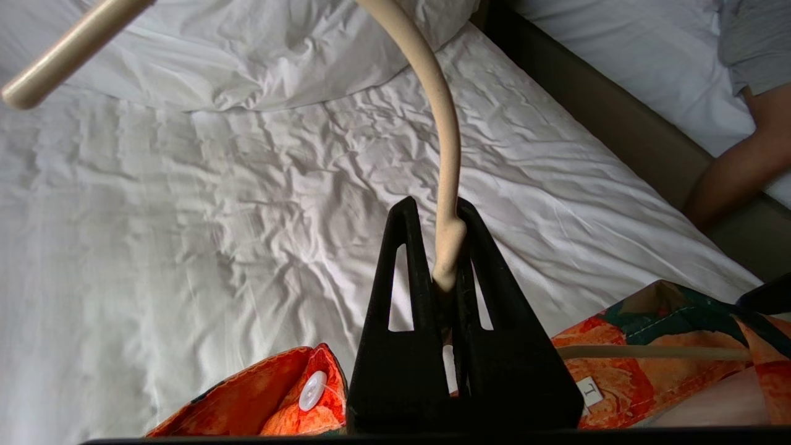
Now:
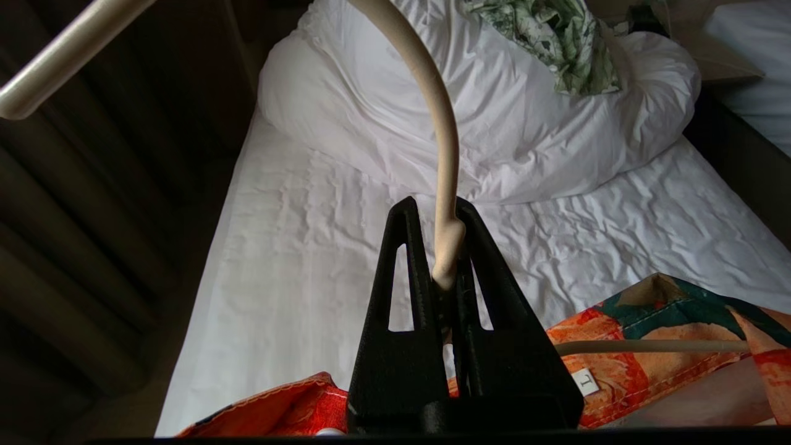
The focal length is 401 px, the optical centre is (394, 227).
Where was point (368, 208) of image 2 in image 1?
[126, 136]
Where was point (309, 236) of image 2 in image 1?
[40, 180]
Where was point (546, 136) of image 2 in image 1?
[320, 18]
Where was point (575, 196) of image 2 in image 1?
[371, 89]
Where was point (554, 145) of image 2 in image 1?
[331, 28]
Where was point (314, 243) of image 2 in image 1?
[47, 187]
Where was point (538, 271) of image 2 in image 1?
[334, 165]
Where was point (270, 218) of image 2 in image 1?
out of view
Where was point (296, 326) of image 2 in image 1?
[17, 290]
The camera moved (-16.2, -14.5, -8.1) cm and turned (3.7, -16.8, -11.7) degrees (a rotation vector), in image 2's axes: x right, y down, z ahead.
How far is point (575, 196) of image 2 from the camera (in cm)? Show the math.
Match in image 1: (371, 89)
Lens distortion: small
With the camera's turn undone = (371, 89) rotated by (-3.7, 16.8, 11.7) degrees = (516, 123)
Parallax in y = 123 - 196 = -73 px
Pixels from centre = 123 - 227 = -104 px
Depth = (focal length * move down - pixels from centre * move ahead) / parallax = (401 * (-14.5) - (-104) * (-8.1)) / (-73) = (-5814.5 - 842.4) / (-73) = -6656.9 / (-73) = 91.2 cm
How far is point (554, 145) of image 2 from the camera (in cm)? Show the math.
Match in image 1: (331, 28)
Lens distortion: small
With the camera's turn undone = (331, 28) rotated by (-3.7, 16.8, 11.7) degrees = (487, 61)
Parallax in y = 61 - 145 = -84 px
Pixels from centre = 61 - 227 = -166 px
Depth = (focal length * move down - pixels from centre * move ahead) / parallax = (401 * (-14.5) - (-166) * (-8.1)) / (-84) = (-5814.5 - 1344.6) / (-84) = -7159.1 / (-84) = 85.2 cm
